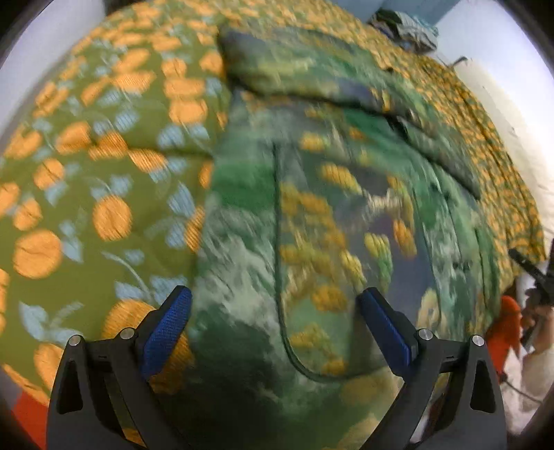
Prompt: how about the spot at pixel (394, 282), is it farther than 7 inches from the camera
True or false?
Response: False

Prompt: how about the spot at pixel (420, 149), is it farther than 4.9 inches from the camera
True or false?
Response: True

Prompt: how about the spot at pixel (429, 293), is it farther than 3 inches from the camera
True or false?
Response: True

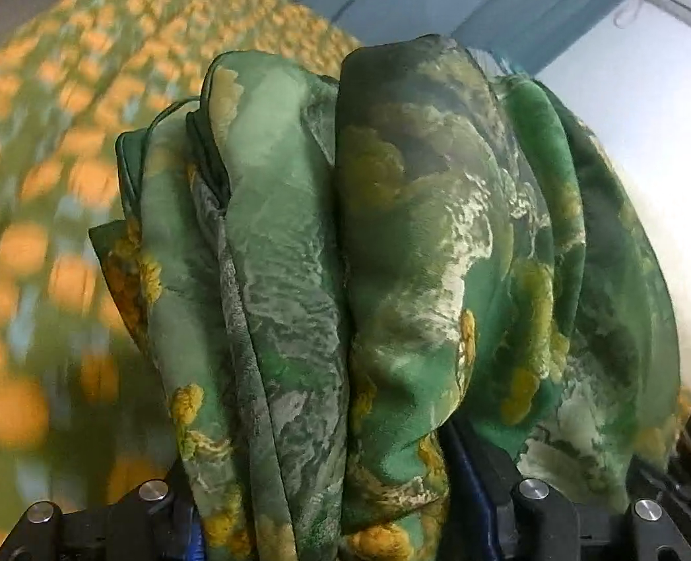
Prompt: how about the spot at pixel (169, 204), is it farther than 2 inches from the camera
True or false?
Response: True

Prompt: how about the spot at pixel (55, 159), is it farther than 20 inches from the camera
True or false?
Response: False

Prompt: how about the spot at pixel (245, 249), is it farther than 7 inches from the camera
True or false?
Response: False

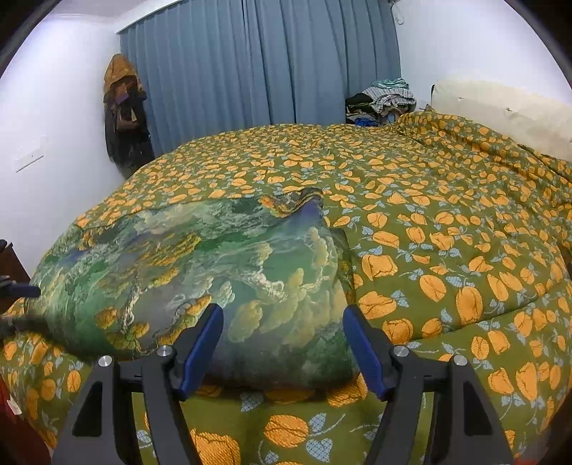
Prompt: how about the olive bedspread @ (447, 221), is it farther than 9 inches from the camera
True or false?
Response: True

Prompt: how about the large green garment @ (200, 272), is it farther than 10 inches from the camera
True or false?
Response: False

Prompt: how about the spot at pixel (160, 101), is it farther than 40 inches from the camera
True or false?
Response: True

